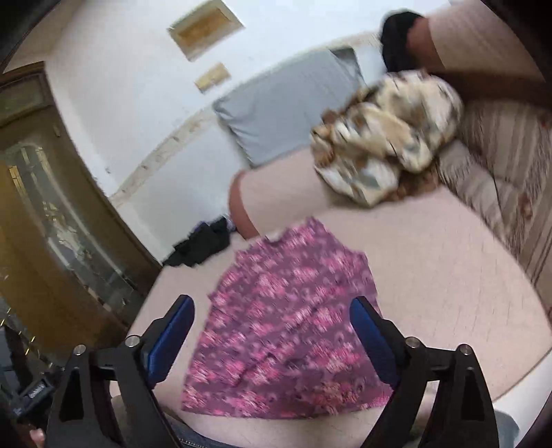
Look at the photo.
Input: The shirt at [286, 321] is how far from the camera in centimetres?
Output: 41.0
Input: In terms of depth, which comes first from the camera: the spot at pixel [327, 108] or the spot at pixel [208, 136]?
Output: spot at pixel [327, 108]
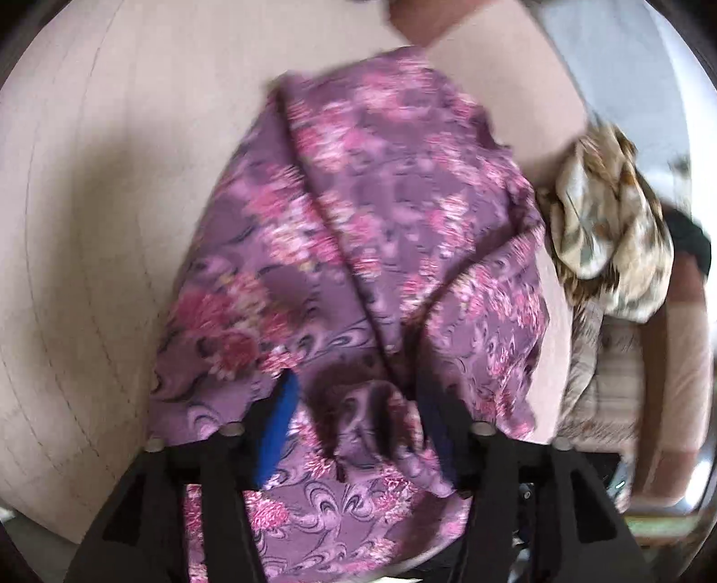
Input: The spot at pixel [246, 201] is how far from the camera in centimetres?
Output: 13.4
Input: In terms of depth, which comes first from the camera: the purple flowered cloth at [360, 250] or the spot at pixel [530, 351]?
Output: purple flowered cloth at [360, 250]
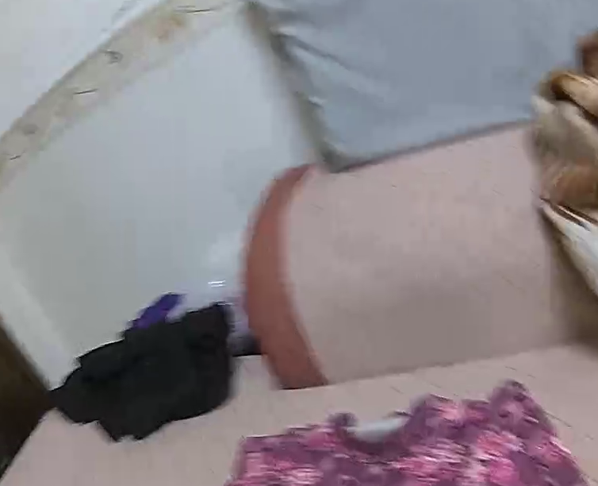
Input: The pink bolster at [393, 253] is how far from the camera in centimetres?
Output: 57.7
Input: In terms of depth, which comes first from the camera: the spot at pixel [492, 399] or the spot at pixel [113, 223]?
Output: spot at pixel [492, 399]
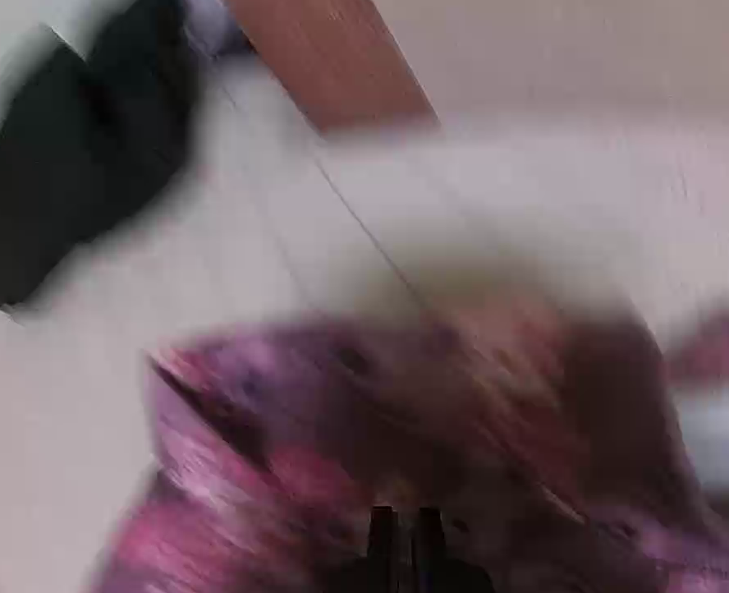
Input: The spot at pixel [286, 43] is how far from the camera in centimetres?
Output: 22.0
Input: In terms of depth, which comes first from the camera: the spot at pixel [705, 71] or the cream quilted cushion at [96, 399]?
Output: spot at pixel [705, 71]
